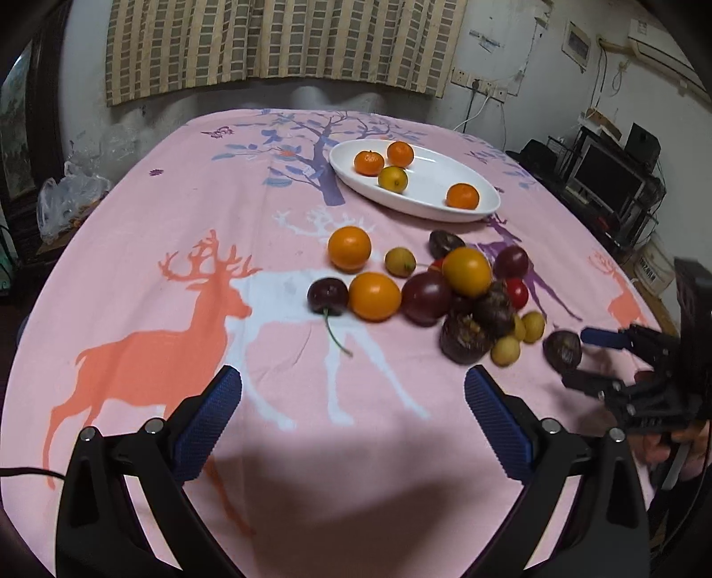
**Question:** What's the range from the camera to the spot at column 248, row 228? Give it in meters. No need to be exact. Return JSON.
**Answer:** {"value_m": 0.25}

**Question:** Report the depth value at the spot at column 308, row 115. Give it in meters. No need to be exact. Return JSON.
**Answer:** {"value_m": 0.57}

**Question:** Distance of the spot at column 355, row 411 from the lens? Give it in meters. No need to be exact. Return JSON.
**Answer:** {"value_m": 0.15}

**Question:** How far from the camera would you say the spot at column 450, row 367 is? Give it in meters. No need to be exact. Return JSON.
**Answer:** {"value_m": 0.18}

